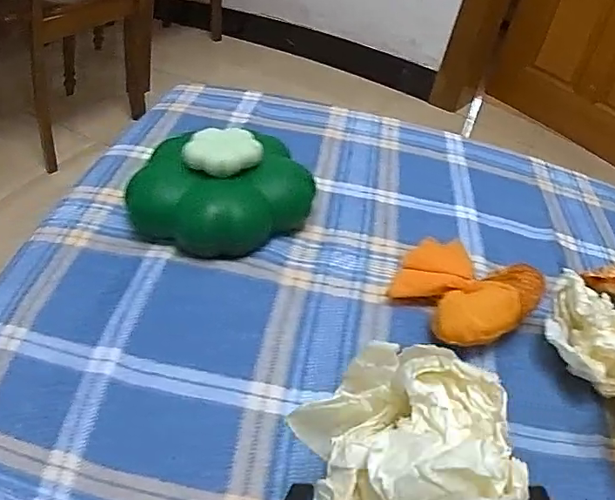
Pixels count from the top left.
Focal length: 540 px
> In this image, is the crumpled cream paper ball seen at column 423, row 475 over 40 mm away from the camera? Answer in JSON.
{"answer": true}
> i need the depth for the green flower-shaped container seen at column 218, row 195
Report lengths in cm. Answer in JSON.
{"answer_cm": 24.6}
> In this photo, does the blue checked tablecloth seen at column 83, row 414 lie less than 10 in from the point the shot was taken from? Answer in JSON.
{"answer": true}
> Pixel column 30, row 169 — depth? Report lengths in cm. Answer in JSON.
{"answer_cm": 134.8}
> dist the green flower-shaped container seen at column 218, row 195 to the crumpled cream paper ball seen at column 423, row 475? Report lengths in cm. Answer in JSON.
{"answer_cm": 17.9}
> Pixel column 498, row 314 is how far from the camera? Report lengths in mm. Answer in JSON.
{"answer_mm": 209}
